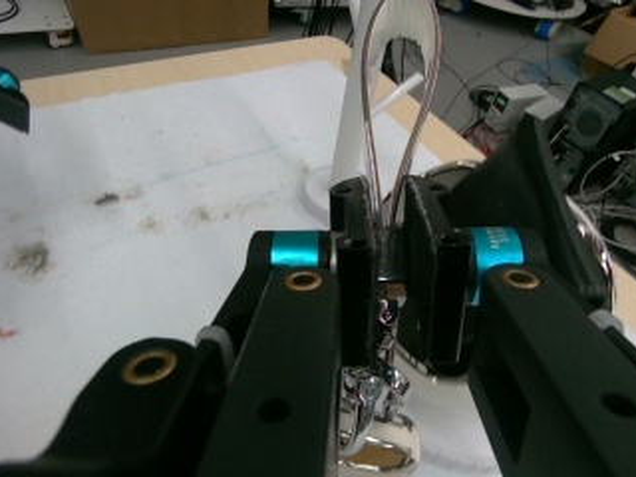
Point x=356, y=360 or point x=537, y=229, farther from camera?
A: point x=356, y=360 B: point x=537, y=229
B
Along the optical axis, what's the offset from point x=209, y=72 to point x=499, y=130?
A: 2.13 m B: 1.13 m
B
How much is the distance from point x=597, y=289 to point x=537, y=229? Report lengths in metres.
0.03 m
